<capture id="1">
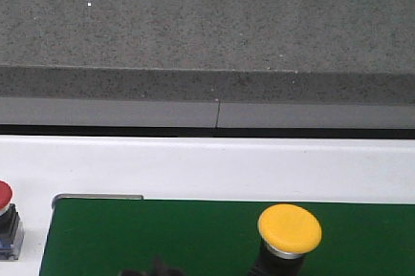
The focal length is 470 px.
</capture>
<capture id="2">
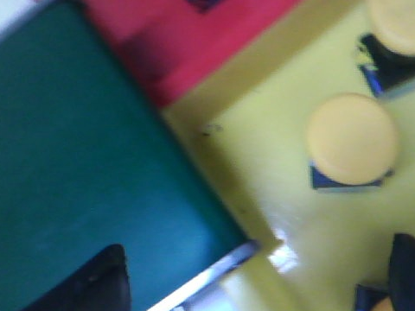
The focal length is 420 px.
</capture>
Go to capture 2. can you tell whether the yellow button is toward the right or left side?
right
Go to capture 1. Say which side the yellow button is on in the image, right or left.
right
